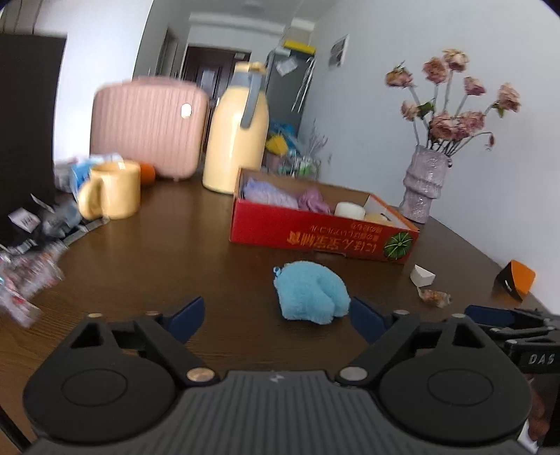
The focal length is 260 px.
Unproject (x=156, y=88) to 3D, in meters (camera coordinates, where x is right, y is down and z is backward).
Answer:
(-0.276, -0.330, -0.476)

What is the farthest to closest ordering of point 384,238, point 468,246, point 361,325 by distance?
point 468,246, point 384,238, point 361,325

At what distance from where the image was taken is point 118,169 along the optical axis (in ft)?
1.287

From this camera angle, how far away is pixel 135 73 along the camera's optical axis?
201.6 cm

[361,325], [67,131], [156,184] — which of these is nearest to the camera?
[361,325]

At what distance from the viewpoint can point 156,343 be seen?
0.235ft

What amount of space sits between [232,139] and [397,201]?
922 millimetres

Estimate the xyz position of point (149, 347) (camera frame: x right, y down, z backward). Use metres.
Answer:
(-0.043, 0.038, -0.074)

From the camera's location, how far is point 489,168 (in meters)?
0.636

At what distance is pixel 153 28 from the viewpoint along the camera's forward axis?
1.949m

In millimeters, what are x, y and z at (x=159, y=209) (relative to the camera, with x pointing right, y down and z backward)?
(-214, -45, -433)

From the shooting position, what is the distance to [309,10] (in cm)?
240.5

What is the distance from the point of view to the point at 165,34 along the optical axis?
2.429 meters

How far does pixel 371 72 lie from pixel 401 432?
187.2 cm

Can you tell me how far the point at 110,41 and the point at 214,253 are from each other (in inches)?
113.87

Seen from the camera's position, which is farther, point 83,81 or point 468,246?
point 83,81

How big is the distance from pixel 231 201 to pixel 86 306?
15.03 inches

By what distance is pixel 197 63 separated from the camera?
3669mm

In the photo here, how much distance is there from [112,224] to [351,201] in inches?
19.94

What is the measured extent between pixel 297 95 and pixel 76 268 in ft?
10.106

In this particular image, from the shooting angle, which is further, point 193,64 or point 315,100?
point 193,64

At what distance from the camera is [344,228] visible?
38.7 centimetres

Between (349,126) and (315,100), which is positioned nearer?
(349,126)
